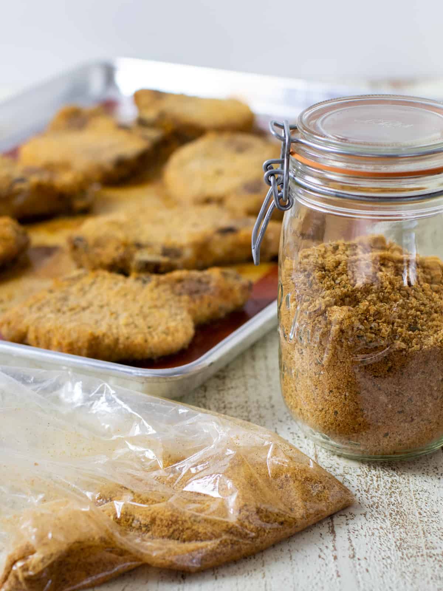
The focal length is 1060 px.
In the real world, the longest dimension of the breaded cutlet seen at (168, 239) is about 15.0 cm.
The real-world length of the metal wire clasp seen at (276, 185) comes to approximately 7.5 cm.
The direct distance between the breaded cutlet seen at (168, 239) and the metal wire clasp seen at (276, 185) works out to 21.8 cm.
